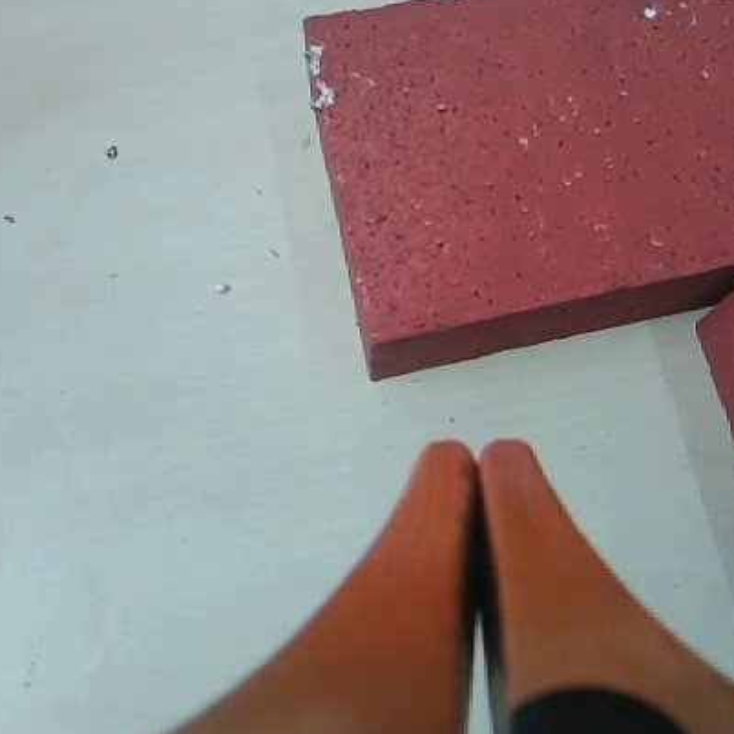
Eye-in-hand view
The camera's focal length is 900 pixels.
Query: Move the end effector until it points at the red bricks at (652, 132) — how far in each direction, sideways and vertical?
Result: 0.061 metres to the right / 0.010 metres up
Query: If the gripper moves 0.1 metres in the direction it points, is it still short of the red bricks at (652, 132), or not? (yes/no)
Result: yes
